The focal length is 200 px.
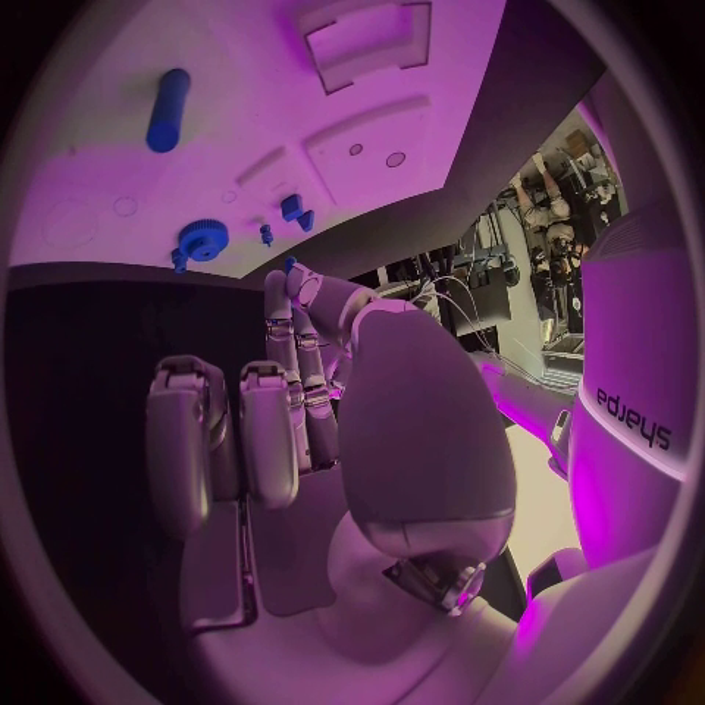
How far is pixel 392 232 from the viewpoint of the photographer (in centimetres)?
40.6

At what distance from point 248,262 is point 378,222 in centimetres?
24.4

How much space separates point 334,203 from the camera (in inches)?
8.88

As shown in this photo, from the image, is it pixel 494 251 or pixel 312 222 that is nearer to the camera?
pixel 312 222

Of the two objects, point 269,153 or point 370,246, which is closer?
point 269,153

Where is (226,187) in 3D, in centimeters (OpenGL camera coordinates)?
(-11.2, 12.3, -14.0)

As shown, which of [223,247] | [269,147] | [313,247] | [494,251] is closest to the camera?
[269,147]

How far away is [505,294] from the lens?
1.219 metres

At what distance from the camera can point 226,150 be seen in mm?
106

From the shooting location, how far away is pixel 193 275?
273 mm

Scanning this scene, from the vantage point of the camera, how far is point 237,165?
0.406ft

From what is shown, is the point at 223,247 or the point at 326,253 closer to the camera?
the point at 223,247

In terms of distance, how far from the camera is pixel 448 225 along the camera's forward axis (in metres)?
0.426

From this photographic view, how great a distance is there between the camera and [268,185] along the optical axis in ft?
0.519

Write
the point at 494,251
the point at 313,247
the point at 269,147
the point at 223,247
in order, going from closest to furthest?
the point at 269,147 < the point at 223,247 < the point at 313,247 < the point at 494,251

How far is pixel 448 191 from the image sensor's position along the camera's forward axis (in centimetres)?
27.4

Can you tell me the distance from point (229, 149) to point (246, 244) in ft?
0.514

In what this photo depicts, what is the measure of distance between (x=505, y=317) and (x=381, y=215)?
4.888 ft

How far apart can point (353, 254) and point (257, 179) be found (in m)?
0.352

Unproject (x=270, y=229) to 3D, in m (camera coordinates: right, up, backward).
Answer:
(-0.104, 0.134, -0.240)

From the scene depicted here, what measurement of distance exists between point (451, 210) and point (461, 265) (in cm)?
117.1

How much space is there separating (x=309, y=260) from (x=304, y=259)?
0.067 ft

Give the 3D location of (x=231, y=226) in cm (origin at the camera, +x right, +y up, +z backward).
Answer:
(-14.0, 12.1, -19.8)
